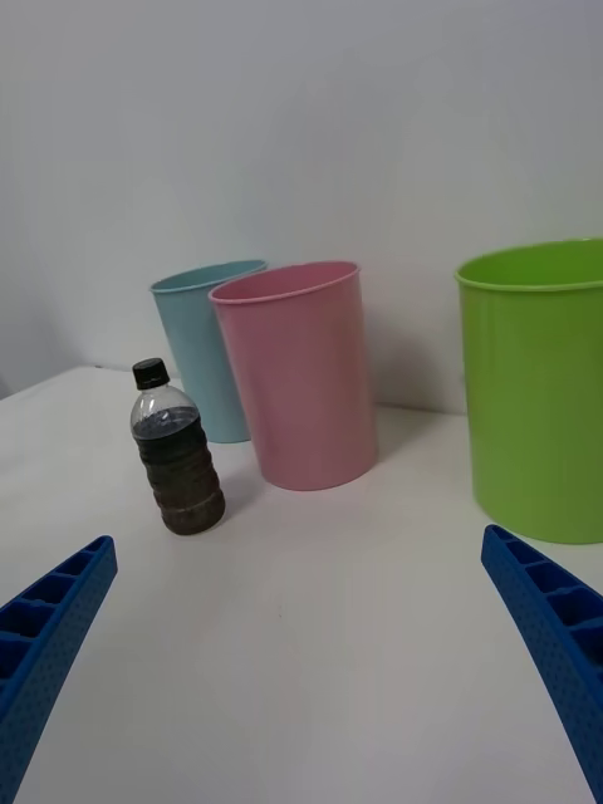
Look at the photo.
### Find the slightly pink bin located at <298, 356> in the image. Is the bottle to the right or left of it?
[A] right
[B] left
B

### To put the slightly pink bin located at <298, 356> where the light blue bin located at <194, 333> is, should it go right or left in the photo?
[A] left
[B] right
A

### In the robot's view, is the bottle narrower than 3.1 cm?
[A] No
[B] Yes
A

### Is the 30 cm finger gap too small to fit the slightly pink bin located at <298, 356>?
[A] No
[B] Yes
A

